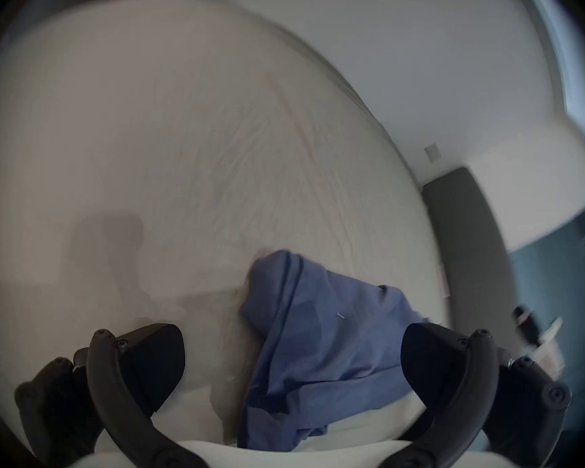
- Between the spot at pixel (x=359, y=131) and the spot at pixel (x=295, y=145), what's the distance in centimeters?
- Approximately 37.7 centimeters.
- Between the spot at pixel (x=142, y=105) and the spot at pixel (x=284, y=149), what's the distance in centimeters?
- Approximately 14.7 centimeters.
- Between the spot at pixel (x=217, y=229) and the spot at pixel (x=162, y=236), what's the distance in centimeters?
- Approximately 3.6 centimeters.
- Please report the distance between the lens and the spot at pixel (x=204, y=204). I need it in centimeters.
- That's 11.7 centimeters.
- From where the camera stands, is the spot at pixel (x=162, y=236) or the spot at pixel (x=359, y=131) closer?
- The closer one is the spot at pixel (x=162, y=236).
